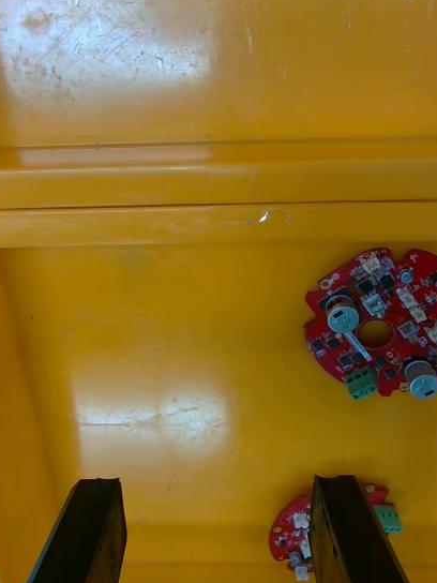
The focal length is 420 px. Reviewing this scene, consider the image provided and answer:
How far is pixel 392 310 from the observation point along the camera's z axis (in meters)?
0.230

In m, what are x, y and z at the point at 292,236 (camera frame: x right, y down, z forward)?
(0.029, -0.021, 0.163)

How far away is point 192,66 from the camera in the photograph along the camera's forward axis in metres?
0.200

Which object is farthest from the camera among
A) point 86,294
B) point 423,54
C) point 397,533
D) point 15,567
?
point 397,533

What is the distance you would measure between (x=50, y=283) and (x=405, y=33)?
222mm

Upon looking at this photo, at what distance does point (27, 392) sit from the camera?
0.268 metres

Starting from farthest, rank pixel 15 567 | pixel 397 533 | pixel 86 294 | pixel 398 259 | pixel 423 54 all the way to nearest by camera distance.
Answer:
1. pixel 397 533
2. pixel 15 567
3. pixel 86 294
4. pixel 398 259
5. pixel 423 54

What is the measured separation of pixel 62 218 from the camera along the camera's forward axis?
165 mm

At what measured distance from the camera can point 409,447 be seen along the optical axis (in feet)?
0.903

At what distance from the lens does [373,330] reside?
0.792ft

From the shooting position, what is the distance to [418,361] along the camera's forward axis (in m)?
0.239

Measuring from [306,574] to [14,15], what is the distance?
38.0cm

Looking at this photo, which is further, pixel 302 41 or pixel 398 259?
pixel 398 259

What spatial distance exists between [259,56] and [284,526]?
29.0cm

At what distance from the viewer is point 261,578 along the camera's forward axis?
31.2 centimetres

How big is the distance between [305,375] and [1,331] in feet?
0.598

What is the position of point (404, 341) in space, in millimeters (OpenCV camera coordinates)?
(106, 28, 238)

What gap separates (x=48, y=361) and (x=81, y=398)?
0.105 ft

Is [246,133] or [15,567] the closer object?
[246,133]

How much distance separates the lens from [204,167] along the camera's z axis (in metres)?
0.155

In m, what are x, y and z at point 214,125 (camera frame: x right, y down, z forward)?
(-0.002, -0.082, 0.209)

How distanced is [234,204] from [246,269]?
3.11 inches

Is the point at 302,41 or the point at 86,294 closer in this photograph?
the point at 302,41
